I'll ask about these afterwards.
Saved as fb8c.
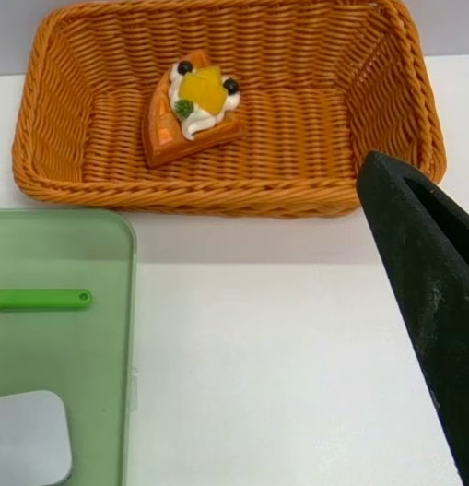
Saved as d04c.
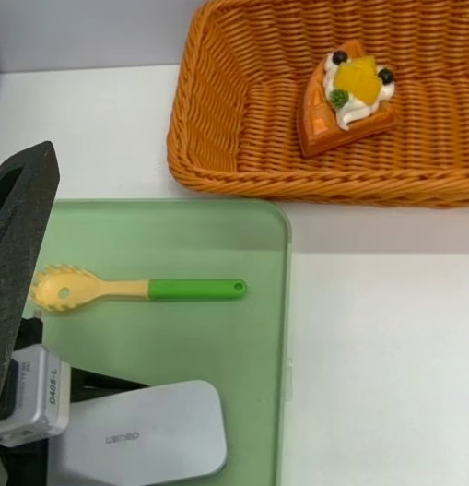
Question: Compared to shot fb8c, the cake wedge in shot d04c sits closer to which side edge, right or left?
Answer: right

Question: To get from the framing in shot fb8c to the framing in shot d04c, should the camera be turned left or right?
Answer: left

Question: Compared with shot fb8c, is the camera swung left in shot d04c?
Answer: yes

